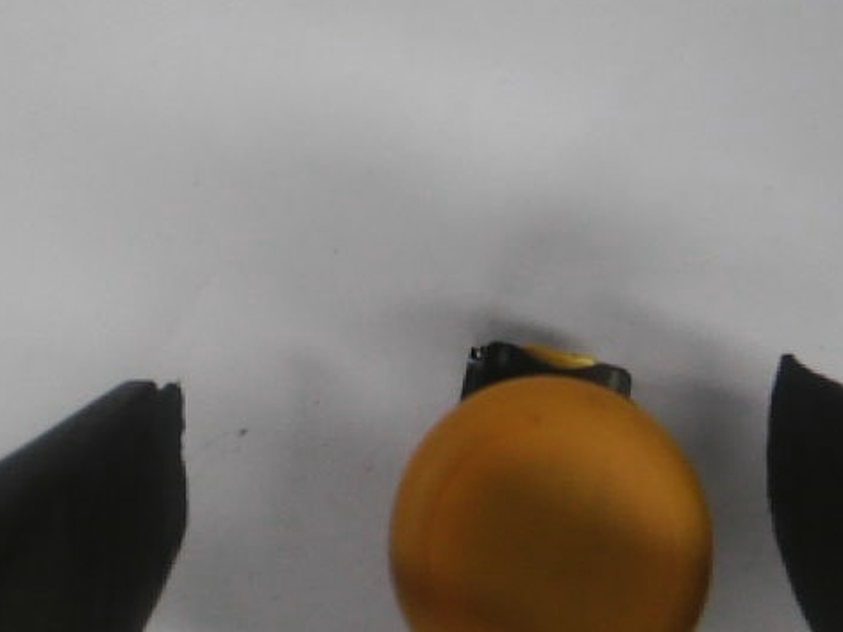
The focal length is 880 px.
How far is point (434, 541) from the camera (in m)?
0.10
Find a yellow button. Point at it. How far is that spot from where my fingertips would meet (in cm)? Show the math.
Where the fingertips would meet: pixel (475, 489), depth ≈ 11.6 cm
Yellow button: pixel (550, 532), depth ≈ 10.4 cm
Ahead = object depth - fingertip depth = 10.4 - 11.6 = -1.2 cm
Right of the fingertips ≈ 0.9 cm
Down from the fingertips ≈ 0.2 cm
Straight-line distance = √(ahead² + right² + down²) = √((-1.2)² + 0.9² + 0.2²) = 1.5 cm
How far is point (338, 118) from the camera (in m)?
0.19
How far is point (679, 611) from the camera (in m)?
0.10
